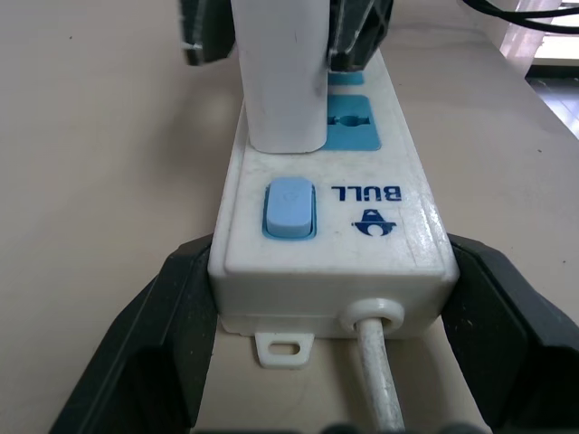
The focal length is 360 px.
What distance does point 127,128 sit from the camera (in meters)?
0.167

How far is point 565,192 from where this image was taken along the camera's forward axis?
0.150m

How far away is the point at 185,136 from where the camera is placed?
0.165 metres

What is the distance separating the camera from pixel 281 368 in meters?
0.097

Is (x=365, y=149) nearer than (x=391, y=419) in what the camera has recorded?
No

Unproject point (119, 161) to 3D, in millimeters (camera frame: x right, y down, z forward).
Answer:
(-72, -24, 150)

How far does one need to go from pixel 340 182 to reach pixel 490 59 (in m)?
0.212

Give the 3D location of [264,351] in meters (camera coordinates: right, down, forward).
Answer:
(-0.007, 0.036, 0.096)

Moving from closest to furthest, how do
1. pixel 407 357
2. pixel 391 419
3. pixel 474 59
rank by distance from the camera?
pixel 391 419 → pixel 407 357 → pixel 474 59

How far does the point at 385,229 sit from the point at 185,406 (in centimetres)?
5.8

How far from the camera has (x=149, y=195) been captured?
0.453 feet

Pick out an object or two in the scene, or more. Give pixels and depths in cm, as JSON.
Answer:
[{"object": "blue switch", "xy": [290, 208], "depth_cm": 8.7}, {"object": "strip", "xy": [334, 225], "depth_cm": 8.8}]

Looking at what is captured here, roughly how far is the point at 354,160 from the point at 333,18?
0.124 ft

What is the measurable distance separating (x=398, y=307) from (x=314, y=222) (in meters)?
0.029

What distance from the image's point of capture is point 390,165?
103 mm

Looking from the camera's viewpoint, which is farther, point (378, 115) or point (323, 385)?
point (378, 115)

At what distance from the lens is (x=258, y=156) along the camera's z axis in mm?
105

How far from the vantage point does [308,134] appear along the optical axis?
101 mm
